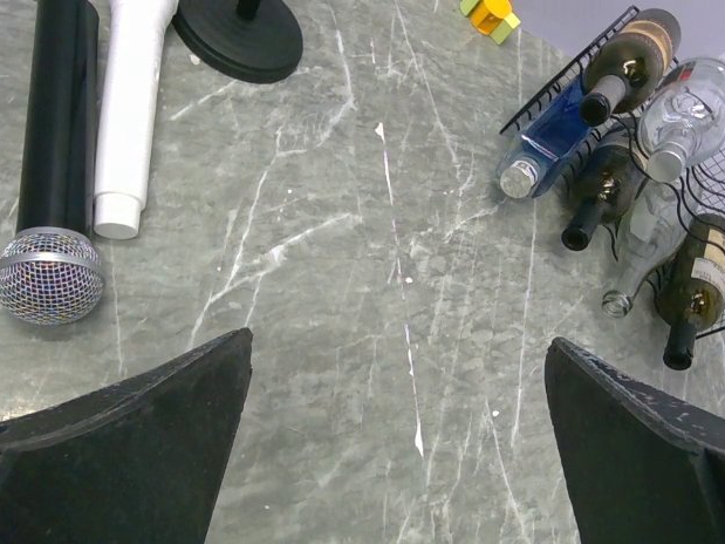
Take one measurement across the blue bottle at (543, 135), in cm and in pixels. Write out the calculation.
Physical size ~ 5.7 cm
Edge pixels: (528, 125), (569, 154)
Size in the image = sqrt((569 - 528)**2 + (154 - 125)**2) = 50 px
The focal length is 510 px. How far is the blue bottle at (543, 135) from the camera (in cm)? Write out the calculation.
Distance from the camera = focal length * physical size / size in the image = 510 * 5.7 / 50 = 58.1 cm
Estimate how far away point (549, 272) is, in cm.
57.9
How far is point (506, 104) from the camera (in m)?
0.664
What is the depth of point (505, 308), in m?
0.515
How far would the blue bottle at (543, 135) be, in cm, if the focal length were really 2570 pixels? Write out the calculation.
Distance from the camera = focal length * physical size / size in the image = 2570 * 5.7 / 50 = 293.0 cm
